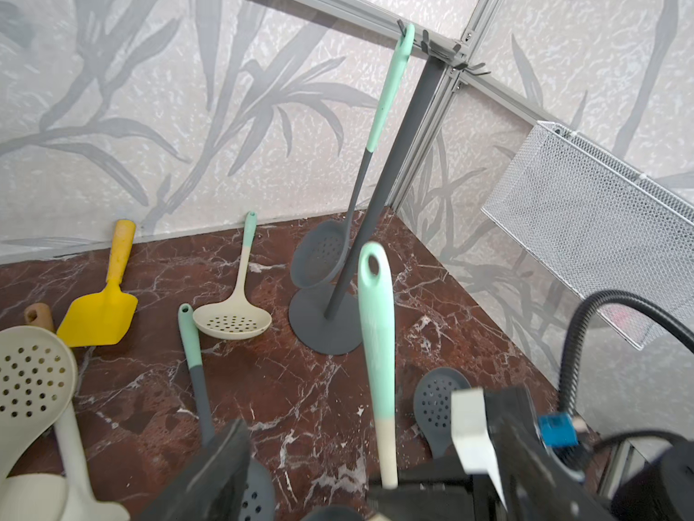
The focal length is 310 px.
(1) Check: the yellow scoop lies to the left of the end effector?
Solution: Yes.
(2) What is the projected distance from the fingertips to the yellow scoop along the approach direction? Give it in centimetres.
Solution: 24.5 centimetres.
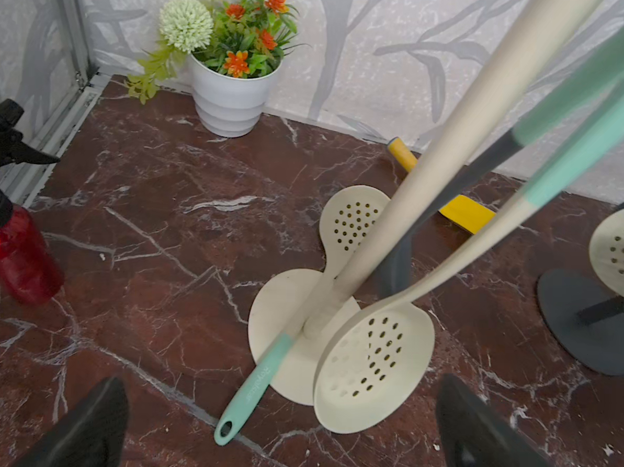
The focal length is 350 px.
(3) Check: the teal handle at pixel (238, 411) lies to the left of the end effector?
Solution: Yes.
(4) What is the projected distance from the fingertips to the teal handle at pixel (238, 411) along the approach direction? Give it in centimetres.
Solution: 14.3 centimetres.
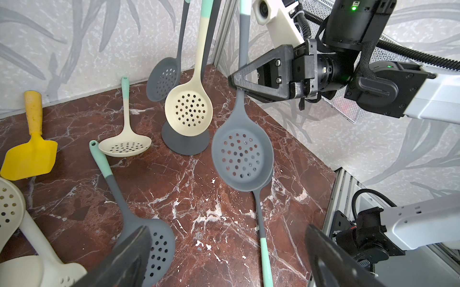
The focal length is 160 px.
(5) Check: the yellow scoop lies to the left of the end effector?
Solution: Yes.
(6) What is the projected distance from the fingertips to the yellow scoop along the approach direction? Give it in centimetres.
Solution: 21.5 centimetres.
